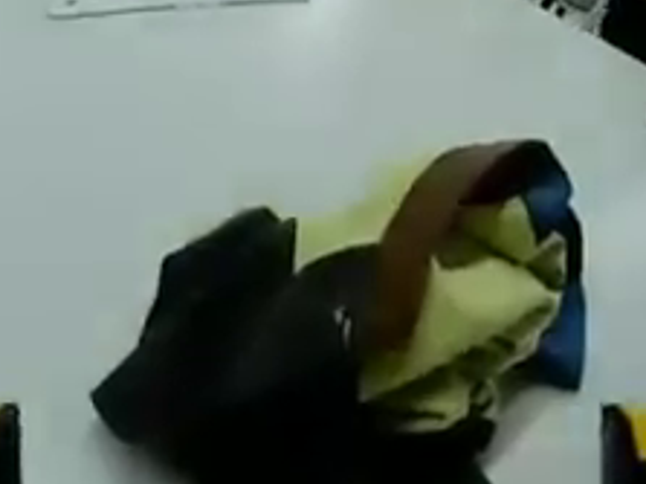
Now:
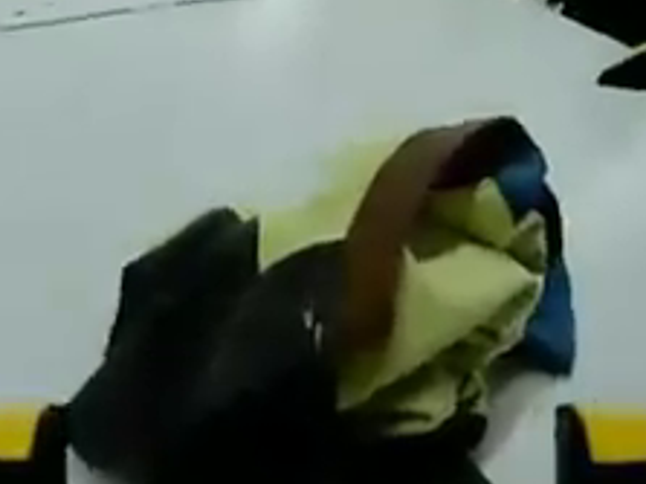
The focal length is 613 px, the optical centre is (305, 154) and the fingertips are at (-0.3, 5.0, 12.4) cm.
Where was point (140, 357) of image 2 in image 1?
[174, 344]
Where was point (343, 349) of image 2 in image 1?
[369, 346]
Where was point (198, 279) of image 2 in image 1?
[235, 274]
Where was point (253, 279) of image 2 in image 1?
[288, 278]
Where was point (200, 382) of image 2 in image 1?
[232, 369]
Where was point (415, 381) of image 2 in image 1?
[432, 382]
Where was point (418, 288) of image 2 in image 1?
[442, 296]
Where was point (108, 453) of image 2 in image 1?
[135, 430]
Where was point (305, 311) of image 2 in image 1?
[336, 308]
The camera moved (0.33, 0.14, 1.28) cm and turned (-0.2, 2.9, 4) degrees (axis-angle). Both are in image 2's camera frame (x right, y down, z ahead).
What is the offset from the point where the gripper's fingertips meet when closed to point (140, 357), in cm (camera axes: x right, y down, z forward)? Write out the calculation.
Match in image 1: (174, 344)
Lens distortion: too large to triangulate
Estimated depth ~ 19.0 cm
Right of the camera ~ -5.5 cm
Down from the camera ~ 6.7 cm
Offset = (right, down, depth) - fingertips = (-5.5, 6.7, 19.0) - (-0.3, 5.0, 12.4) = (-5.2, 1.7, 6.6) cm
Is that point where the fingertips would close? no
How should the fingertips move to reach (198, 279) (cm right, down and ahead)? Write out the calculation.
Match in image 1: (235, 274)
Lens distortion: too large to triangulate
Estimated depth ~ 21.1 cm
Right of the camera ~ -3.8 cm
Down from the camera ~ 4.4 cm
Offset = (right, down, depth) - fingertips = (-3.8, 4.4, 21.1) - (-0.3, 5.0, 12.4) = (-3.5, -0.6, 8.7) cm
Is that point where the fingertips would close? no
